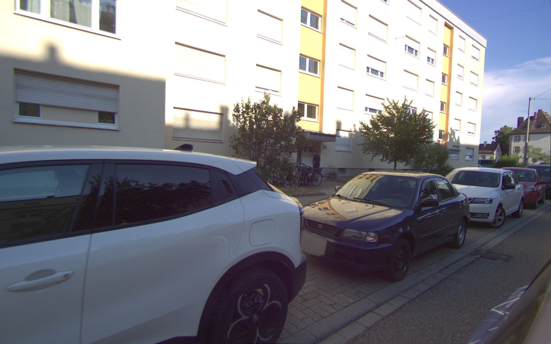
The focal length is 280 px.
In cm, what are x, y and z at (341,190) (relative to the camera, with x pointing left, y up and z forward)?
(-123, -37, 506)

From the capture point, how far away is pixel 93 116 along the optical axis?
884 cm

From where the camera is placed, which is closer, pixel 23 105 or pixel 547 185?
pixel 23 105

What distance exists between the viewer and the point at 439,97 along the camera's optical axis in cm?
2709

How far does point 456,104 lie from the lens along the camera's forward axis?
29.4 metres

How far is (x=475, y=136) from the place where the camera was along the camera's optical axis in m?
32.7

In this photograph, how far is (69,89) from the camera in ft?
27.6

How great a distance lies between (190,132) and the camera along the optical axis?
43.3 ft

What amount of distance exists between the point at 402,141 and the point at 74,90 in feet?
51.4

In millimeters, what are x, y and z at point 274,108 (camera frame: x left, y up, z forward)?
(-128, 2626, 12956)

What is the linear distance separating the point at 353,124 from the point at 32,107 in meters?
17.1

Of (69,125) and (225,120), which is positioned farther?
(225,120)

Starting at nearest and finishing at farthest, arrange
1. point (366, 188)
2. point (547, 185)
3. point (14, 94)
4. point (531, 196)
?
1. point (366, 188)
2. point (14, 94)
3. point (531, 196)
4. point (547, 185)

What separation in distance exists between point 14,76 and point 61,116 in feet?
4.77

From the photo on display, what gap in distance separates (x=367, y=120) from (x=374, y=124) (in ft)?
10.2

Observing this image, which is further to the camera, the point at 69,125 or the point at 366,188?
the point at 69,125

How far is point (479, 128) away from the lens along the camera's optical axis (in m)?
33.4

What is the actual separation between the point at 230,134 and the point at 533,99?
142 feet

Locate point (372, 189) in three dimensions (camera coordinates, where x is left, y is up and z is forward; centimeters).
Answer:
(-202, -40, 573)

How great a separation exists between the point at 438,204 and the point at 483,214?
3.71m

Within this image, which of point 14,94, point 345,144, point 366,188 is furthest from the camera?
point 345,144

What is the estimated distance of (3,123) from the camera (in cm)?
748

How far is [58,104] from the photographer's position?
8282mm
